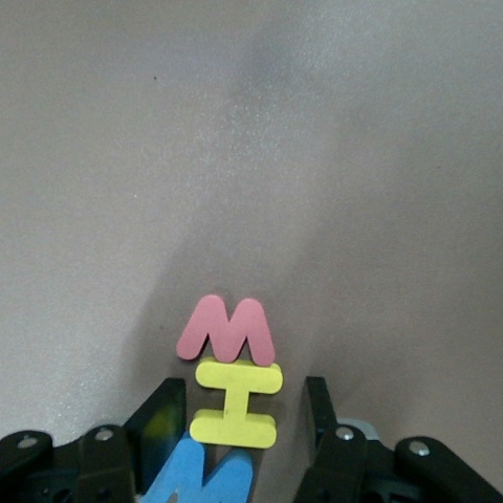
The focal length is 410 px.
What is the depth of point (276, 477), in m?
0.155
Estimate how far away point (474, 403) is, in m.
0.158
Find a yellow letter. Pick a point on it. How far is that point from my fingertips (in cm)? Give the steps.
Where the fingertips would meet: at (243, 409), depth: about 16.4 cm
Yellow letter: at (236, 403), depth: about 14.7 cm
Ahead = object depth - fingertip depth = 14.7 - 16.4 = -1.7 cm
Right of the fingertips: about -0.2 cm
Down from the fingertips: about -0.9 cm
Distance = sqrt(ahead^2 + right^2 + down^2) = sqrt((-1.7)^2 + (-0.2)^2 + (-0.9)^2) = 1.9 cm
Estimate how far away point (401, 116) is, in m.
0.157
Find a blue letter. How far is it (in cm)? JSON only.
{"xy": [197, 477], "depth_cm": 14.6}
